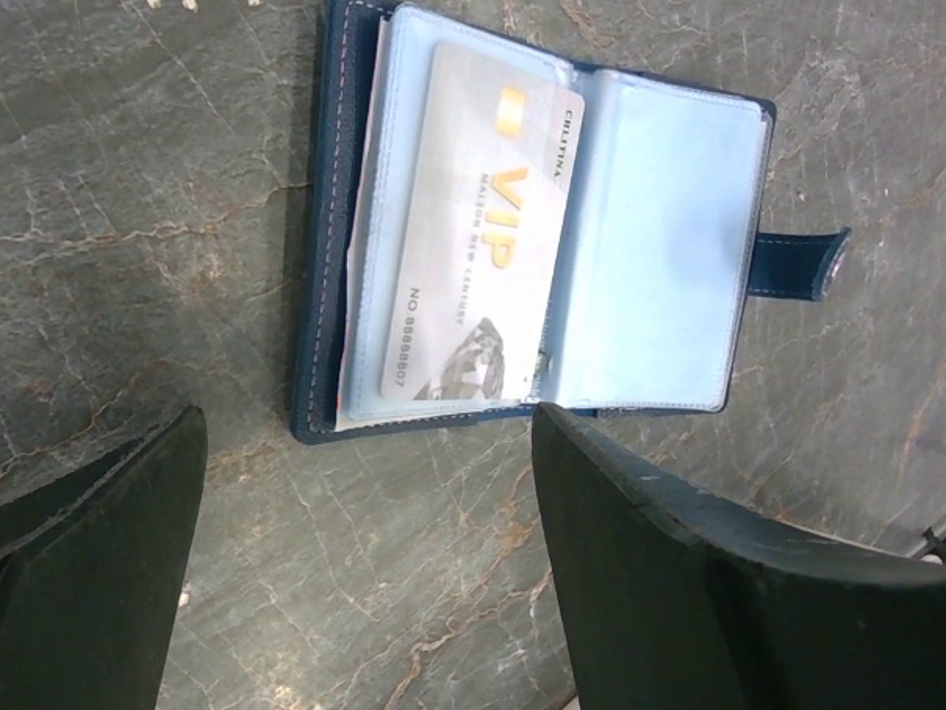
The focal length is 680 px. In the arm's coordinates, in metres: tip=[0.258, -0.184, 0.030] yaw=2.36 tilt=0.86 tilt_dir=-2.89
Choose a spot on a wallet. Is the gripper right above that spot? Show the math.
Wallet: at (541, 249)
Spot straight below the gripper: (340, 408)
Offset right in the image ~ 0.063 m
Offset up in the image ~ 0.036 m
Image right, in the arm's axes = (cos(yaw), sin(yaw)) = (cos(2.36), sin(2.36)) = (-0.710, 0.704)
Image up, in the arm's axes = (-sin(yaw), cos(yaw)) = (-0.704, -0.710)
Move = offset right * image right + offset up * image up = 0.063 * (-0.710, 0.704) + 0.036 * (-0.704, -0.710) = (-0.070, 0.019) m
Goal = tip + move = (0.258, -0.184) + (-0.070, 0.019) = (0.188, -0.165) m
Distance to move = sqrt((-0.070)**2 + 0.019**2) = 0.073 m
Lined up (within 0.02 m)? 0.073 >= 0.02, so no
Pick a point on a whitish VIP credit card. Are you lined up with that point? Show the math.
Whitish VIP credit card: at (504, 119)
Spot straight below the gripper: (340, 408)
Offset right in the image ~ 0.046 m
Offset up in the image ~ 0.068 m
Image right, in the arm's axes = (cos(yaw), sin(yaw)) = (cos(2.36), sin(2.36)) = (-0.710, 0.704)
Image up, in the arm's axes = (-sin(yaw), cos(yaw)) = (-0.704, -0.710)
Move = offset right * image right + offset up * image up = 0.046 * (-0.710, 0.704) + 0.068 * (-0.704, -0.710) = (-0.081, -0.016) m
Goal = tip + move = (0.258, -0.184) + (-0.081, -0.016) = (0.177, -0.200) m
Distance to move = sqrt((-0.081)**2 + (-0.016)**2) = 0.083 m
Lined up (within 0.02 m)? 0.083 >= 0.02, so no
